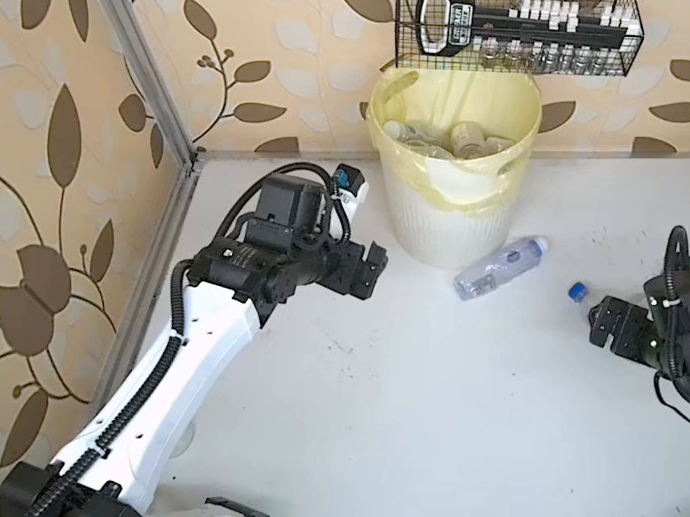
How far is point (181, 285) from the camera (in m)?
0.512
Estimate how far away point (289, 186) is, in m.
0.583
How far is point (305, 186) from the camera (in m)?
0.601
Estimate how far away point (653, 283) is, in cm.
65.8
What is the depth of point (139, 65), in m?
1.065
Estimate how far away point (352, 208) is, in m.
0.712
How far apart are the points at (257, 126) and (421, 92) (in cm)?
38.9
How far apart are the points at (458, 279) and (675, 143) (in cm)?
59.3
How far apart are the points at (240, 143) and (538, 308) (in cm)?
70.9
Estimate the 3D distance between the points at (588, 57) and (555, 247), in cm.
35.0
